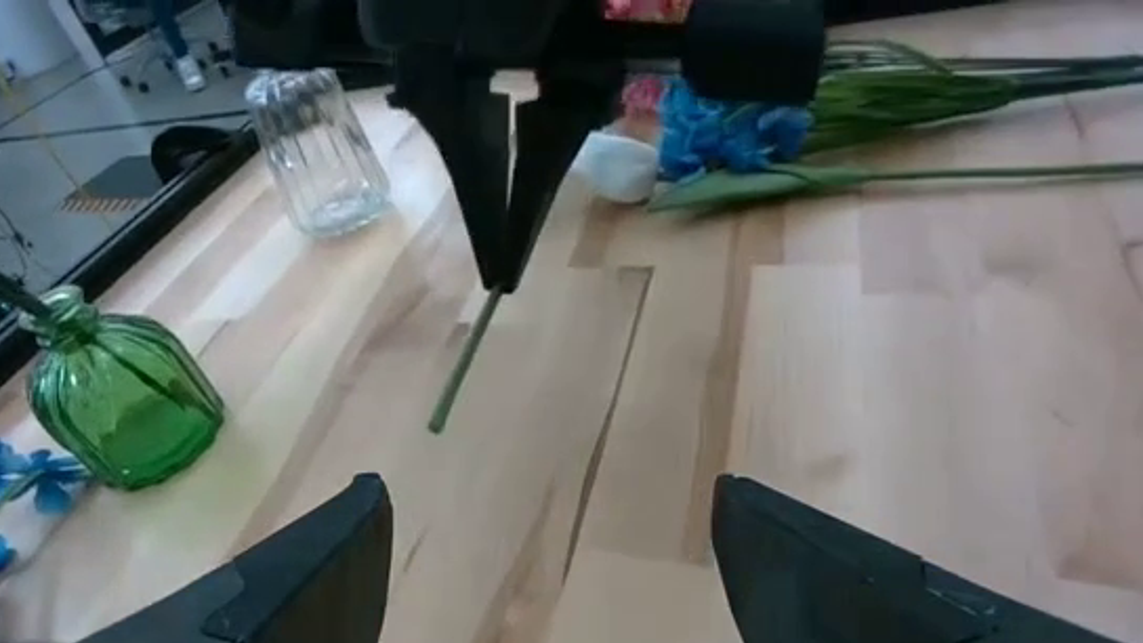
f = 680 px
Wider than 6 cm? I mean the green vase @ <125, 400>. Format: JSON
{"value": true}

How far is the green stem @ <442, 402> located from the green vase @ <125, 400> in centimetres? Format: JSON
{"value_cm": 13.2}

